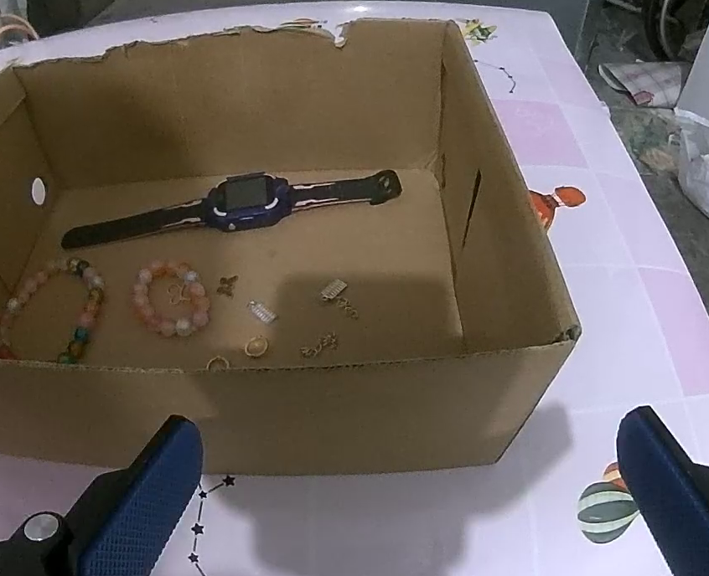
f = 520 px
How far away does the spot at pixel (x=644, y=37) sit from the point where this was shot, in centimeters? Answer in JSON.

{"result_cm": 136.1}

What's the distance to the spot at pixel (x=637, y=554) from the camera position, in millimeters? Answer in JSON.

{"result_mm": 192}

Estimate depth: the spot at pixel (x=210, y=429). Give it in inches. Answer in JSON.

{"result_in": 6.7}

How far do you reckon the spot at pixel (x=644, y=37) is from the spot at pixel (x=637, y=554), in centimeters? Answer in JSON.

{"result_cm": 171.7}

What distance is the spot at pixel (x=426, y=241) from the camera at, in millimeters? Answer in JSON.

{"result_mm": 311}

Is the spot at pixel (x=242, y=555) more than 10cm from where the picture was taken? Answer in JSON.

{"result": true}

